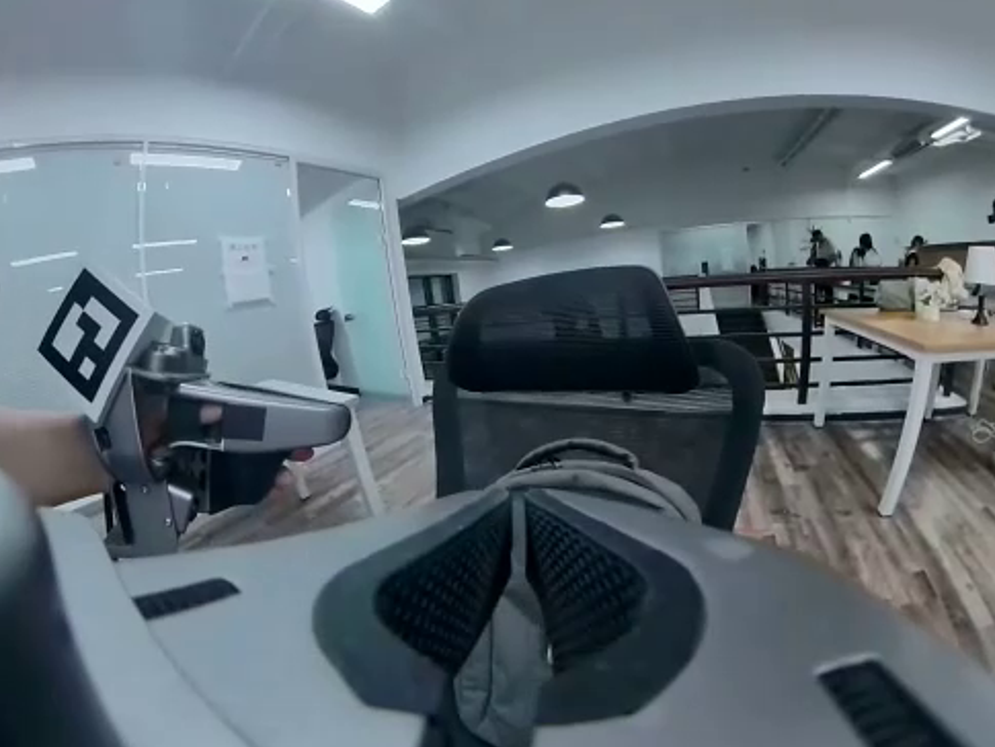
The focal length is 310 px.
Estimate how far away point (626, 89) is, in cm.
176.4
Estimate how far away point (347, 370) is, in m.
3.548
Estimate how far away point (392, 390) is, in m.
3.269
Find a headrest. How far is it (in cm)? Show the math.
Position in the image: (587, 329)
Endpoints: (571, 271), (571, 390)
Size in pixels = 390 - 271 = 119 px
Actual size ≈ 16.8 cm
Depth = focal length * actual size / size in pixels = 310 * 16.8 / 119 = 43.8 cm
